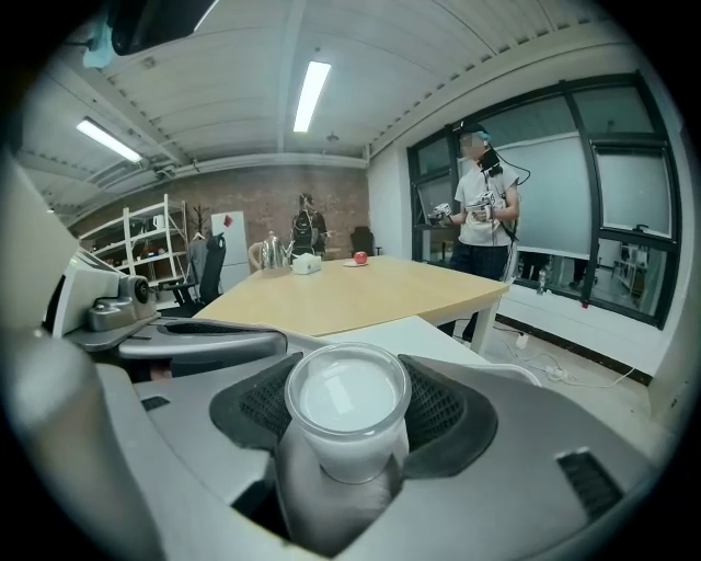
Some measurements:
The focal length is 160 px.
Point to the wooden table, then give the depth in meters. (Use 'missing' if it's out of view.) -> x=352, y=288, 0.54 metres
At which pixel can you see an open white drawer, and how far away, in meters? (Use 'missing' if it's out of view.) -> missing
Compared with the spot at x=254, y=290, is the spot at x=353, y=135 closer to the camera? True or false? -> false
